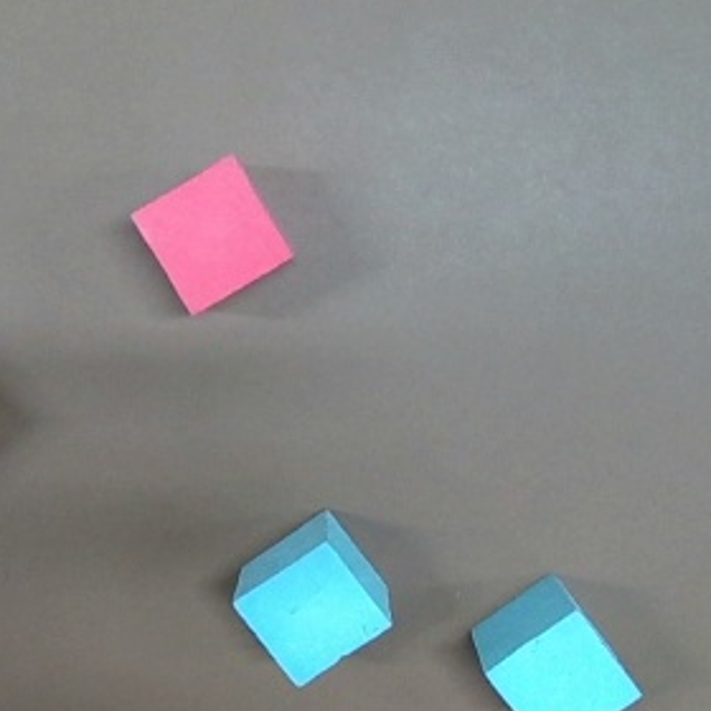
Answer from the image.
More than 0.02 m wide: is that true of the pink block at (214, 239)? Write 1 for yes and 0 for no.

1

